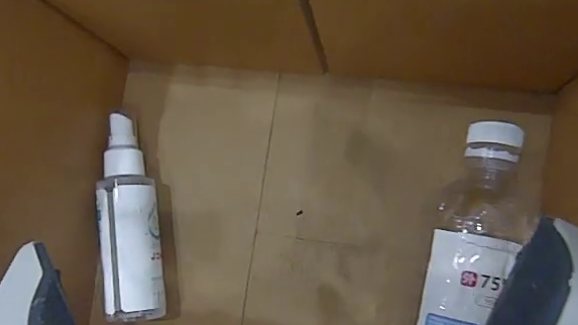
### Before the grasp: does the small spray bottle at (131, 238) fit within a 3.5 inches grip aperture?
yes

### In the real world, how long is the small spray bottle at (131, 238)? Roughly is fine. Use a full sentence.
Measured along its longest side, the small spray bottle at (131, 238) is about 5 inches.

